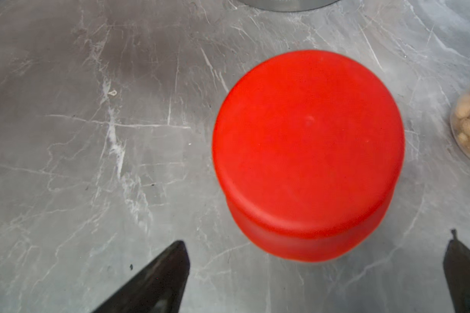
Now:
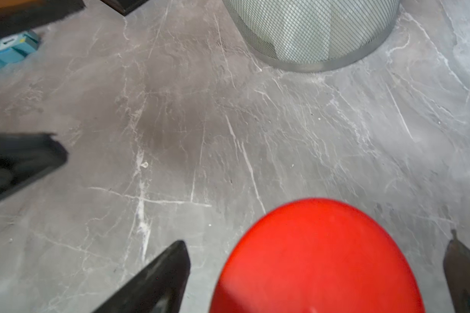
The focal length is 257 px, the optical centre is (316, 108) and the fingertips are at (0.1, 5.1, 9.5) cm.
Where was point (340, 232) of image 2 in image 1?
[330, 67]
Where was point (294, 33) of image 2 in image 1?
out of view
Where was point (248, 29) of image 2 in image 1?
out of view
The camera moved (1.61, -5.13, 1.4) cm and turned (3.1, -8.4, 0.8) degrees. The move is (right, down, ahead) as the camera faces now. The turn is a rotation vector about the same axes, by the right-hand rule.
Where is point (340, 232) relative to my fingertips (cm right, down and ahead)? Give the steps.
Match in image 1: (330, 67)
Lens distortion: small
Corrected for the turn = (330, 67) rotated by (-3.1, 8.4, -0.8) degrees = (368, 80)
Parallax in y = 80 - 232 = -152 px
Pixels from centre = 80 - 108 = -28 px
Depth = (focal length × move down - pixels from centre × move ahead) / parallax = (257 × (-5.13) - (-28) × 1.4) / (-152) = (-1318.41 - (-39.2)) / (-152) = -1279.21 / (-152) = 8.4 cm
Right of the camera ≈ 0.8 cm
Down from the camera ≈ 3.8 cm
From the fingertips = (right, down, depth) - fingertips = (0.8, 3.8, 8.4) - (0.1, 5.1, 9.5) = (0.7, -1.3, -1.1) cm
Between the fingers? maybe
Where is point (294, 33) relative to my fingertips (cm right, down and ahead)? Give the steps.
Match in image 1: out of view, so can't triangulate
Depth ≈ 25.9 cm
Right of the camera ≈ -2.2 cm
Down from the camera ≈ -7.0 cm
From the fingertips = (right, down, depth) - fingertips = (-2.2, -7.0, 25.9) - (0.1, 5.1, 9.5) = (-2.3, -12.1, 16.4) cm
Between the fingers? no
